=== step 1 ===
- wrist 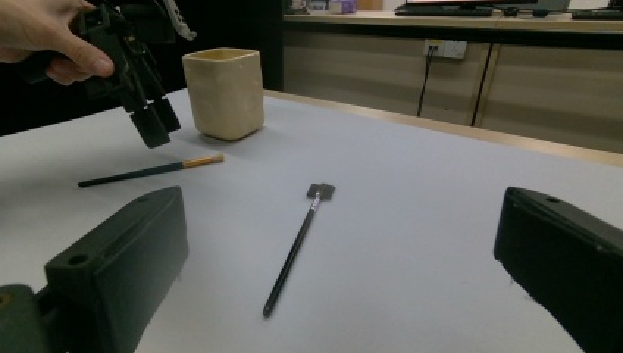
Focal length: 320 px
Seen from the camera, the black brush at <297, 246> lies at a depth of 25.7cm.
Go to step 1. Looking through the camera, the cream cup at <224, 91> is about 40.2cm away.
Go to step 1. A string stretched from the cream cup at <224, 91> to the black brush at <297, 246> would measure 23.9cm.
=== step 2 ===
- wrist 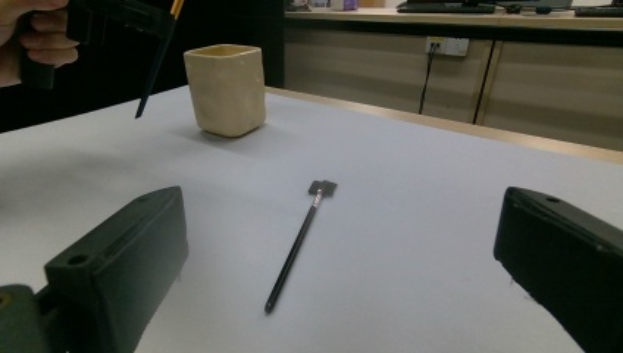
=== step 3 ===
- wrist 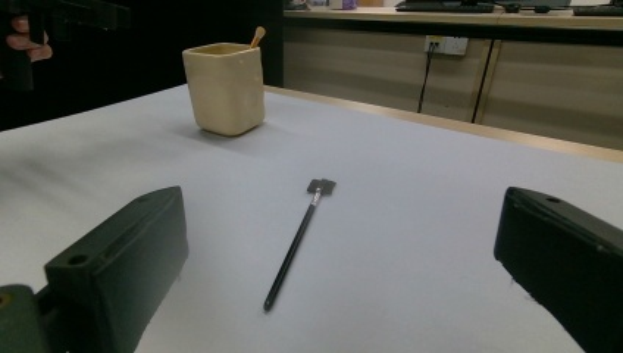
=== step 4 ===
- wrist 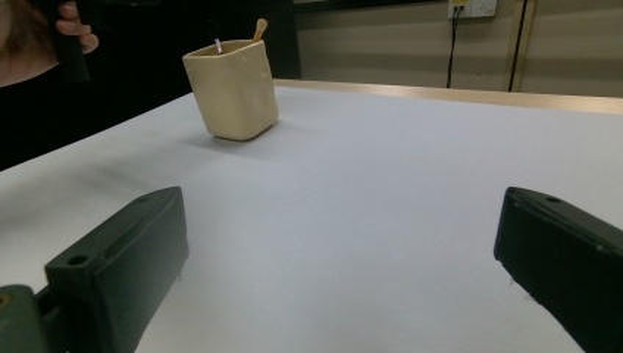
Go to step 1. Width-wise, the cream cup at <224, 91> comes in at 9.9cm.
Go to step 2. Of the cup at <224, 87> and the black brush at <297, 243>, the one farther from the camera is the cup.
